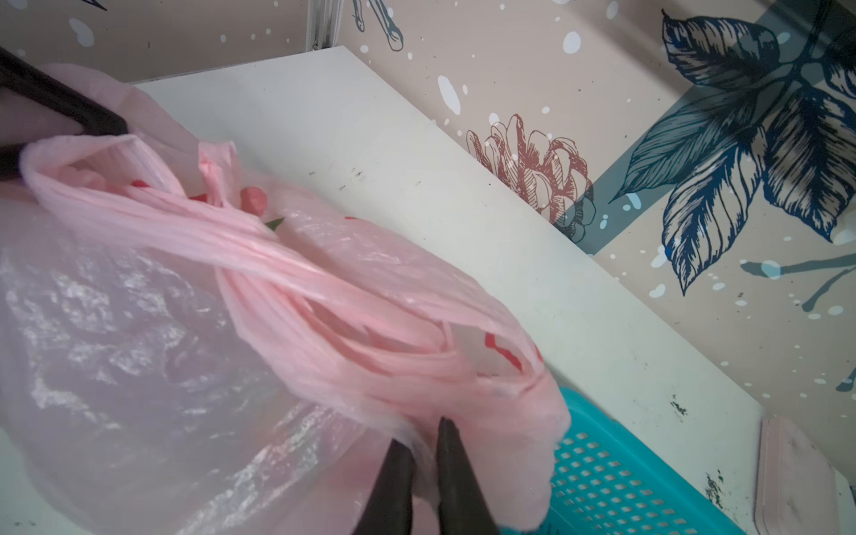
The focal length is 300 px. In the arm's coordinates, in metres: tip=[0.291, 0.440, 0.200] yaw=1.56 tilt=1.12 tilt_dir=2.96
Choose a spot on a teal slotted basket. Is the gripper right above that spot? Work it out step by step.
Teal slotted basket: pixel (619, 493)
Spot straight below the gripper: (341, 470)
Gap right in the picture ≈ 0.218 m
Gap up in the picture ≈ -0.016 m
Picture right, in the arm's axes = (cos(yaw), sin(yaw)) = (cos(1.56), sin(1.56)) = (0.011, 1.000)
Picture up, in the arm's axes = (-sin(yaw), cos(yaw)) = (-1.000, 0.011)
Move = gap right × picture right + gap up × picture up = 0.218 × (0.011, 1.000) + (-0.016) × (-1.000, 0.011) = (0.018, 0.218) m
Target = tip + move = (0.291, 0.440) + (0.018, 0.218) = (0.309, 0.658) m
Length of the move = √(0.018² + 0.218²) = 0.219 m
Lined up (within 0.02 m)? 0.219 ≥ 0.02, so no
